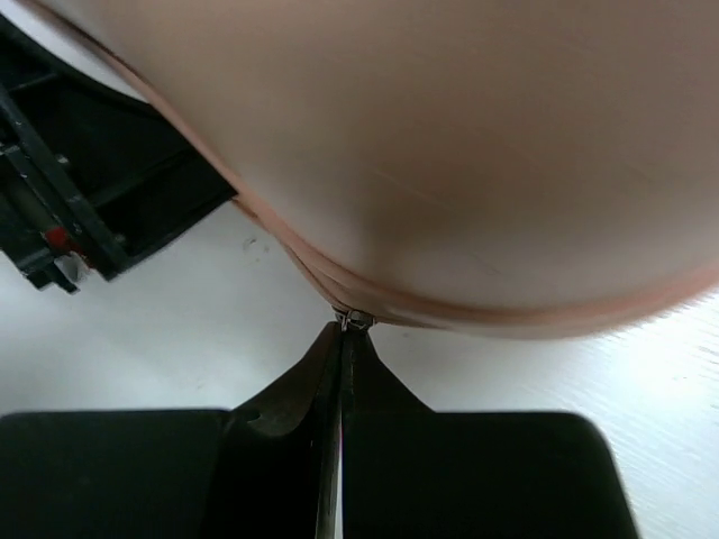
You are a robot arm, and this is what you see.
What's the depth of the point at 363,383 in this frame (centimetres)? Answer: 9 cm from the camera.
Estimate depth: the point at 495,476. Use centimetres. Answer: It's about 3 cm away.
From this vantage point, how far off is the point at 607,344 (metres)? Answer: Estimated at 0.21 m.
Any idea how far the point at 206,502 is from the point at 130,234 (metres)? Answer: Just about 0.15 m.
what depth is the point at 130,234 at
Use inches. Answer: It's roughly 6 in from the lens.
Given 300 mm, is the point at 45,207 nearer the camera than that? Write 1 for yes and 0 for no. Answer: 1
